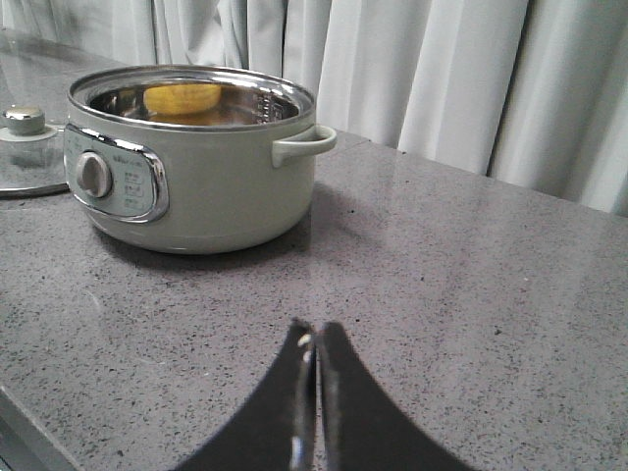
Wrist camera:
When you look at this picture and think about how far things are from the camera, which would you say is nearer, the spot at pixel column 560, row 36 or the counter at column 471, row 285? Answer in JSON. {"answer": "counter at column 471, row 285"}
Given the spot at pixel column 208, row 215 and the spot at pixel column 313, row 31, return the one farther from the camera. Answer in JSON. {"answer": "spot at pixel column 313, row 31"}
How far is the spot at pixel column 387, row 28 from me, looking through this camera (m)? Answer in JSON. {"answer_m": 0.738}
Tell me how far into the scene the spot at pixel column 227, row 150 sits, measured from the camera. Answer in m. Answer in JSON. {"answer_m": 0.394}
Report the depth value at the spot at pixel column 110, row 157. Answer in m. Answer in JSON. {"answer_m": 0.391}
